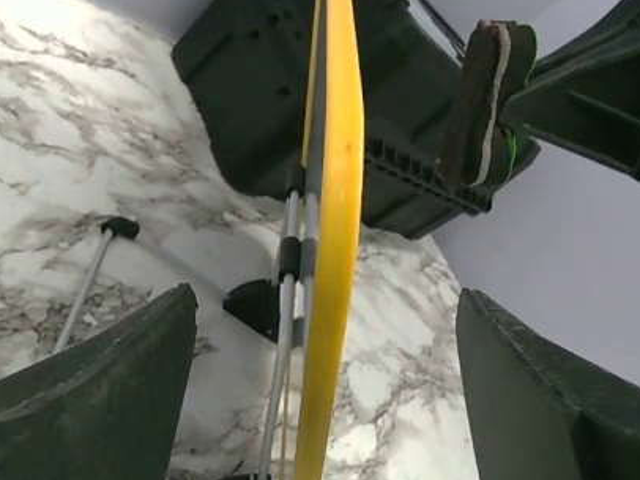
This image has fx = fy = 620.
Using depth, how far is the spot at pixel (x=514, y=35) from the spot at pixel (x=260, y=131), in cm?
Approx. 29 cm.
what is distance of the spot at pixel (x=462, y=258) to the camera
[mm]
Approx. 917 mm.
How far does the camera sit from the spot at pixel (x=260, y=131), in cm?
Approx. 51 cm.
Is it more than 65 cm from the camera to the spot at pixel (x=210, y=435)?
No.
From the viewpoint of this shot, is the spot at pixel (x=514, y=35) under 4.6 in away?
No.
